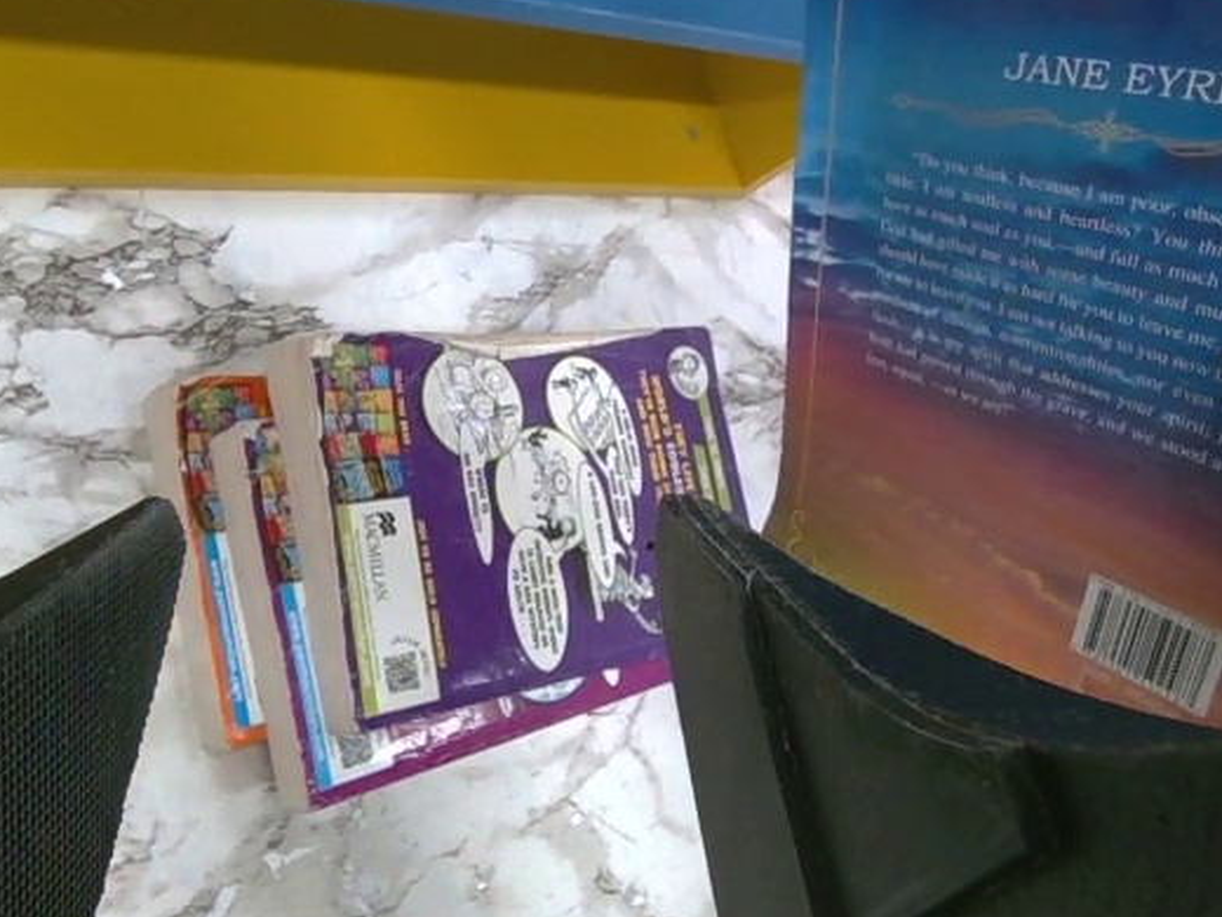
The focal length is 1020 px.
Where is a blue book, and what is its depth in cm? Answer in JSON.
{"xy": [1124, 172], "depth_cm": 20.9}
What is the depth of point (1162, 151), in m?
0.203
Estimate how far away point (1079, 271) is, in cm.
22.3
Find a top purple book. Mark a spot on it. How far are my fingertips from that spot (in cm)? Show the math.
Where the fingertips would meet: at (415, 518), depth ≈ 14.9 cm
Top purple book: at (515, 447), depth ≈ 37.4 cm
Ahead = object depth − fingertip depth = 37.4 − 14.9 = 22.5 cm
Right of the fingertips ≈ 2.6 cm
Down from the fingertips ≈ 0.2 cm
Distance = √(ahead² + right² + down²) = √(22.5² + 2.6² + 0.2²) = 22.7 cm
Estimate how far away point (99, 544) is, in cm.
11.9
